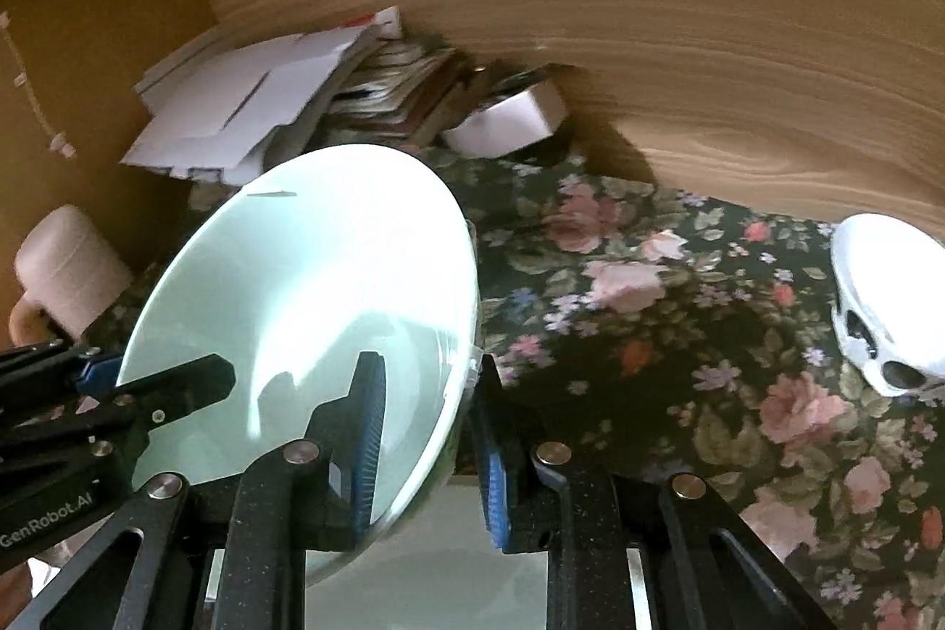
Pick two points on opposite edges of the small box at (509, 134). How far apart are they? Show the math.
Physical size ≈ 3.5 cm
Opposite edges: (495, 103), (518, 152)
Size in the image = √((518 - 495)² + (152 - 103)²) = 54 px
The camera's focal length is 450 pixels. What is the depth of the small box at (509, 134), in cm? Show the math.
Distance from the camera = focal length × physical size / size in the image = 450 × 3.5 / 54 = 29.2 cm
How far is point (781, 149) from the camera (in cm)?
24.6
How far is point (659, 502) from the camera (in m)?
0.064
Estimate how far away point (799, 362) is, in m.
0.191
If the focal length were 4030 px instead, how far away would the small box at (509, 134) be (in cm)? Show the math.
Distance from the camera = focal length × physical size / size in the image = 4030 × 3.5 / 54 = 261.2 cm
